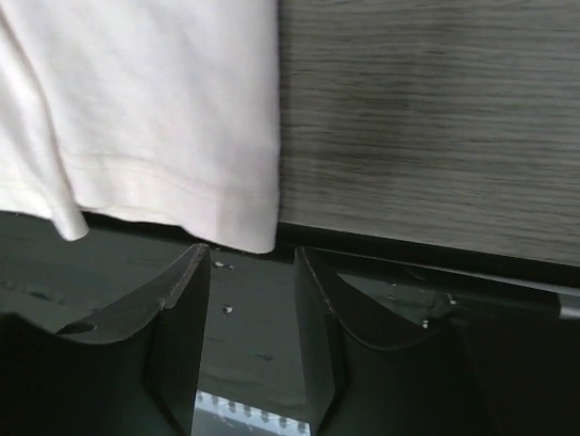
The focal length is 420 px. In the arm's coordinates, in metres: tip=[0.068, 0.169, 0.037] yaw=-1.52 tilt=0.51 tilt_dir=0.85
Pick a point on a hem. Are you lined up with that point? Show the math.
Hem: at (182, 182)
Where the gripper would land: (273, 225)
Gap right in the picture ≈ -0.042 m
Gap up in the picture ≈ 0.010 m
Picture right, in the arm's axes = (cos(yaw), sin(yaw)) = (cos(-1.52), sin(-1.52)) = (0.051, -0.999)
Picture up, in the arm's axes = (-sin(yaw), cos(yaw)) = (0.999, 0.051)
Move = gap right × picture right + gap up × picture up = -0.042 × (0.051, -0.999) + 0.010 × (0.999, 0.051) = (0.008, 0.042) m
New position = tip + move = (0.068, 0.169) + (0.008, 0.042) = (0.076, 0.211) m
Length of the move = √(0.008² + 0.042²) = 0.043 m
Lined up (within 0.02 m)? 0.043 ≥ 0.02, so no
